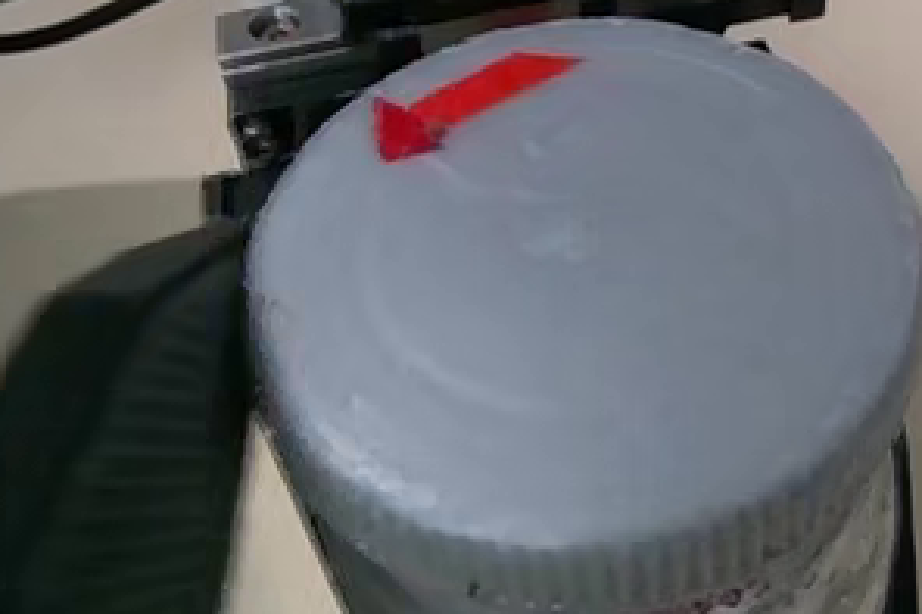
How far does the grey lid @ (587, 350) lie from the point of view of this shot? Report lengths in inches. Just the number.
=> 3.1
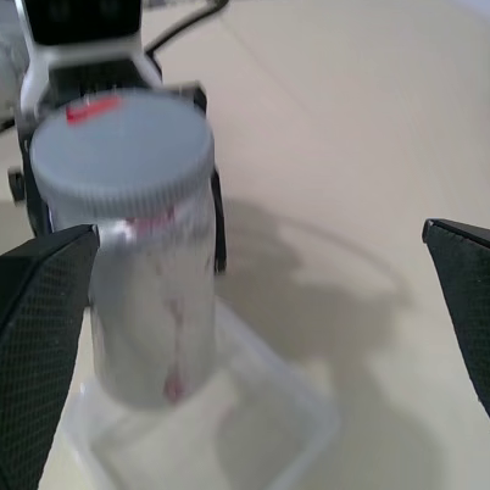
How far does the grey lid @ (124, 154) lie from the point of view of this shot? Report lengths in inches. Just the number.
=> 4.7
